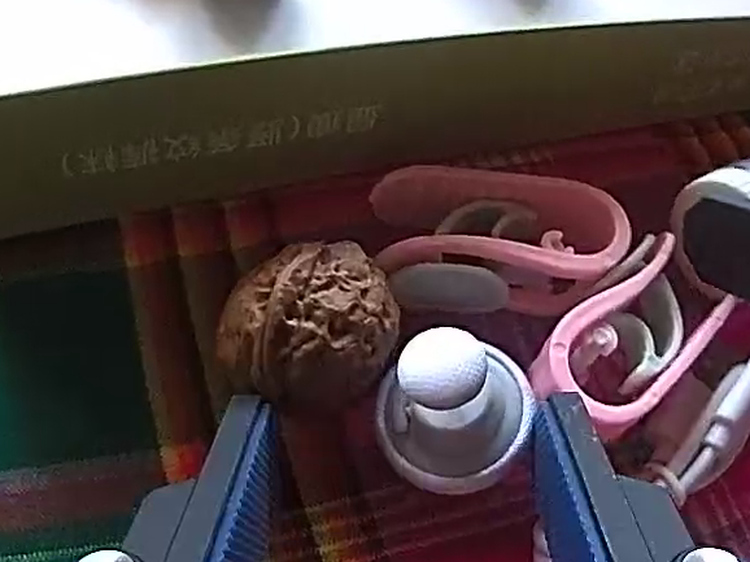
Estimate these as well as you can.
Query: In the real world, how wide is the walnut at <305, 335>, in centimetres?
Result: 2.8 centimetres
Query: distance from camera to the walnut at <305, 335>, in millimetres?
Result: 117 millimetres
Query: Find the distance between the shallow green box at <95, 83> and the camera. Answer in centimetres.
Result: 11.8 centimetres
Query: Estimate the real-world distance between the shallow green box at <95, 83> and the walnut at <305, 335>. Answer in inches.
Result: 2.0 inches
